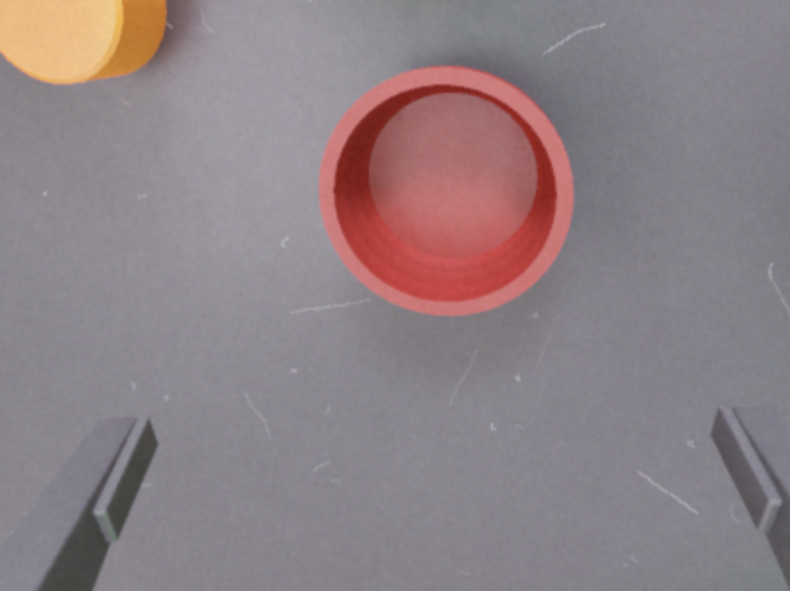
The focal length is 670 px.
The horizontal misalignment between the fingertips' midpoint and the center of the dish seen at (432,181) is 2 centimetres.
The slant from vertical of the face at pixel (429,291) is 4 degrees.
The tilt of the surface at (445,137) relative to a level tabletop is 0 degrees.
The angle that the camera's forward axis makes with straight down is 26 degrees.
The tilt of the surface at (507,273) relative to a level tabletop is 84 degrees.
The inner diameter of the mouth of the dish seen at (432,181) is 6 centimetres.
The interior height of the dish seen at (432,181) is 2 centimetres.
